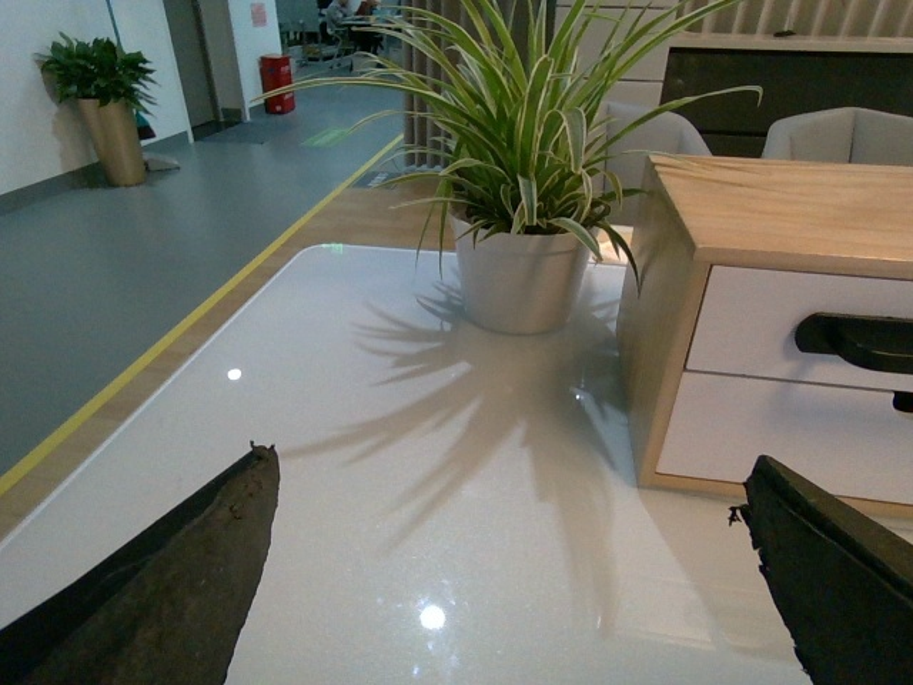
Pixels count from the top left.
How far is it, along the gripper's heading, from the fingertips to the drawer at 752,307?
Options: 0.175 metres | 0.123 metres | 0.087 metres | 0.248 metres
0.248 metres
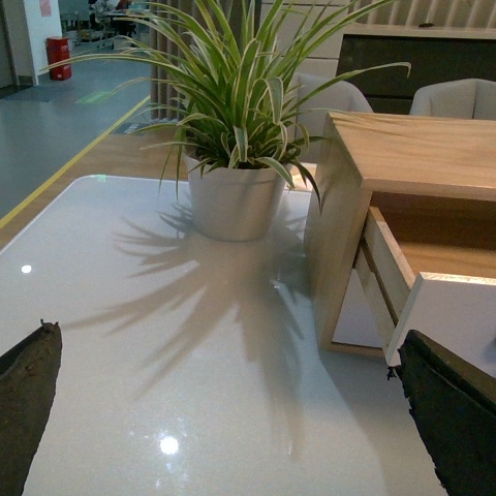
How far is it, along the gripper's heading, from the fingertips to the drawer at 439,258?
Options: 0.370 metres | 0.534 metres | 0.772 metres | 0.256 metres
0.256 metres
